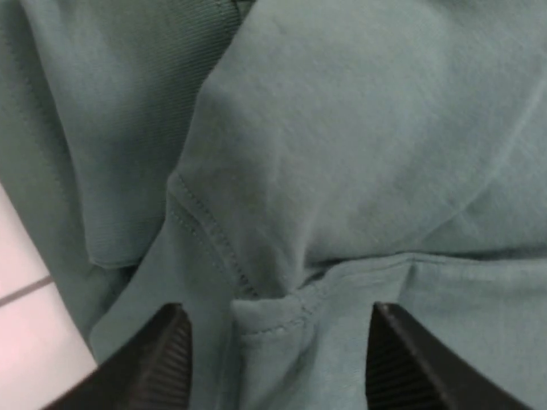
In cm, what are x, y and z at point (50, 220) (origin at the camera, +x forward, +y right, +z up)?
(16.1, -7.0, -0.5)

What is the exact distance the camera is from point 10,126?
0.158m

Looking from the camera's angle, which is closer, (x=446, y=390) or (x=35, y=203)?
(x=446, y=390)

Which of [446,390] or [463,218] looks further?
[463,218]

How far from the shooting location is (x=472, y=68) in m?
0.157

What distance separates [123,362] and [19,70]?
0.110 metres

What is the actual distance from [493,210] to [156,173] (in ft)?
0.350

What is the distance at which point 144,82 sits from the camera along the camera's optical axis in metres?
0.158

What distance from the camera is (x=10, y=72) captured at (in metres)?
0.157

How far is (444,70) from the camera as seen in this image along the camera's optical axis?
15.5 cm

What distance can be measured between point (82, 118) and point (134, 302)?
5.8 centimetres

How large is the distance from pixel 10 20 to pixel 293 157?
0.306 ft

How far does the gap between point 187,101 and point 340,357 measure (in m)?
0.097

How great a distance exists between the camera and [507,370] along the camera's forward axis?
17.3 cm

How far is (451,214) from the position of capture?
0.165 meters

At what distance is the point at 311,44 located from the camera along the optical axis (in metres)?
0.150

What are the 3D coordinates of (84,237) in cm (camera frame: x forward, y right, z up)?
(16.1, -5.9, -1.0)

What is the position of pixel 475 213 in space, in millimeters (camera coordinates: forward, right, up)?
(166, 65, -3)

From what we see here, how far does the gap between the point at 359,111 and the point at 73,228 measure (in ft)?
0.312

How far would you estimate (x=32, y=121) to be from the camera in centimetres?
15.9

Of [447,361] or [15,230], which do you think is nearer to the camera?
[447,361]
